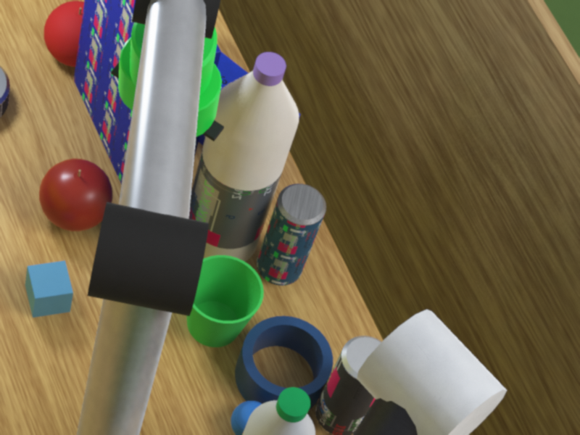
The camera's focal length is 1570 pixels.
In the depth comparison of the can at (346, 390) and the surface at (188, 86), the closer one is the surface at (188, 86).
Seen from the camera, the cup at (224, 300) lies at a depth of 1.73 meters.
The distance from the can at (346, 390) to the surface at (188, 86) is 0.59 meters.
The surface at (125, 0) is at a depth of 1.62 meters.
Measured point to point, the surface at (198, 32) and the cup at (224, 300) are 0.62 meters apart.
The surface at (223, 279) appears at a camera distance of 1.71 meters.
